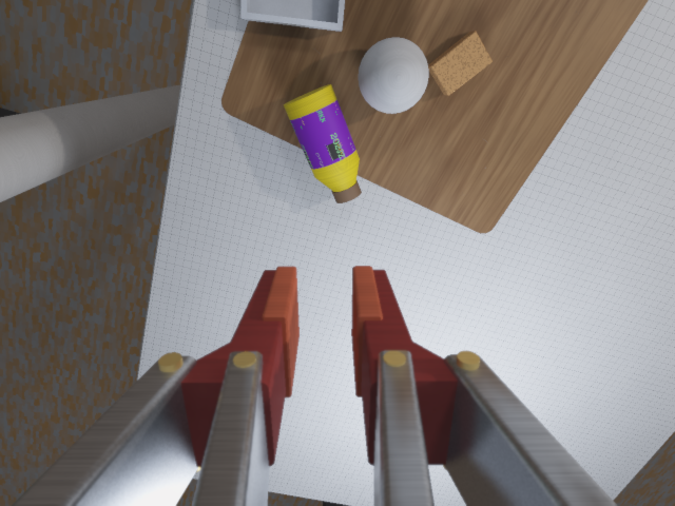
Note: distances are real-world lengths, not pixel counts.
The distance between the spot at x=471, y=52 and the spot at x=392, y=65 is 10 centimeters.
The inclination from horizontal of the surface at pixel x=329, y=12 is 0°.
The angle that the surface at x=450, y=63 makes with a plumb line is 90°.
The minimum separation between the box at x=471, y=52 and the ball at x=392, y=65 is 1 centimeter.
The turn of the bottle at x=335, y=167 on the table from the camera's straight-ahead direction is 17°.
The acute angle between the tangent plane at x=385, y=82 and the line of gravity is 68°.
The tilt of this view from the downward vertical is 25°.
